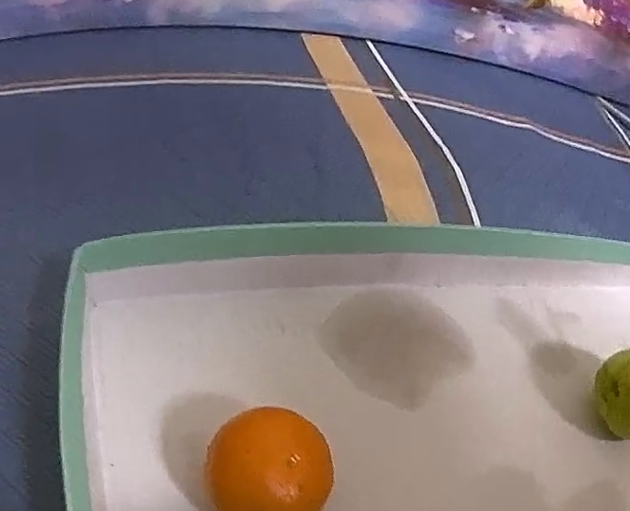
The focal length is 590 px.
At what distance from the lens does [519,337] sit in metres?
0.23

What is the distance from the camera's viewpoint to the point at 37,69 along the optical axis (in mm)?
288

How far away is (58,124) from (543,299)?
23.6 cm

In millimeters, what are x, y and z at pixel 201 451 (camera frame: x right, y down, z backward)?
(-35, 60, -169)

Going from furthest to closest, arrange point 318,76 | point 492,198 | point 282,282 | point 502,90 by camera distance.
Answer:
point 502,90 → point 318,76 → point 492,198 → point 282,282

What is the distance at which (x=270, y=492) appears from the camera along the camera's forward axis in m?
0.14

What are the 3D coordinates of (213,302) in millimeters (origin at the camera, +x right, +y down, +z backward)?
(-36, 17, -205)

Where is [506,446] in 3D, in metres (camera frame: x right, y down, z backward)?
(0.071, 0.066, -0.197)

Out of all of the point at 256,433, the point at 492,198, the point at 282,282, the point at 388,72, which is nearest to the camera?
the point at 256,433

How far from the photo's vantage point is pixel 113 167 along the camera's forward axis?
0.24 metres

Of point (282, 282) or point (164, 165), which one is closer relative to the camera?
point (282, 282)

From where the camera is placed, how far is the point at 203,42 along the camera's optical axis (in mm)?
333

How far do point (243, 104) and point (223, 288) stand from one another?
4.75 inches

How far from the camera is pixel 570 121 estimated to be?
389 millimetres

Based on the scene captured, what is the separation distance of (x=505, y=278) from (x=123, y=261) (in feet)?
0.52

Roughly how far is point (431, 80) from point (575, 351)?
19.8 centimetres

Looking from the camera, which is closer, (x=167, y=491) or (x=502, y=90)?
(x=167, y=491)

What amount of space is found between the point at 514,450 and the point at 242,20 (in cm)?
29.3

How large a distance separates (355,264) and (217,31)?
0.678 feet

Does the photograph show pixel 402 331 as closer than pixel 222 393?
No

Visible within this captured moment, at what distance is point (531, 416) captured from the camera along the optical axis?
0.21m

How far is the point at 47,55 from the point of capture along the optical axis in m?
0.30

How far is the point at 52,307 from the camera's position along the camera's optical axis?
0.19 m
